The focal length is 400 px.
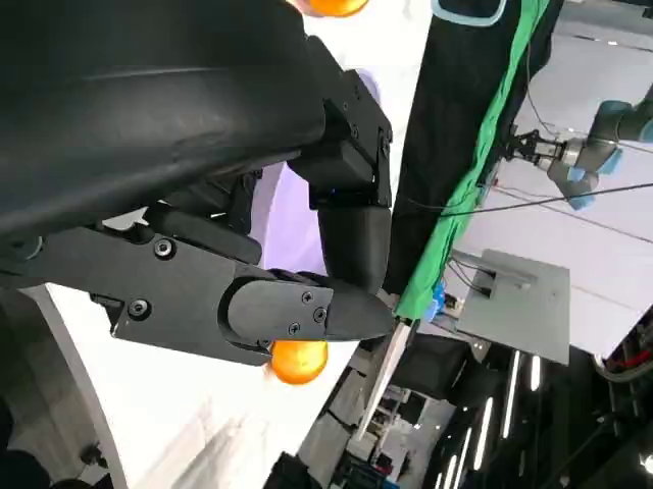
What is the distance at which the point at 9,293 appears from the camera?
0.732 m

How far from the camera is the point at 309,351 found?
0.415m
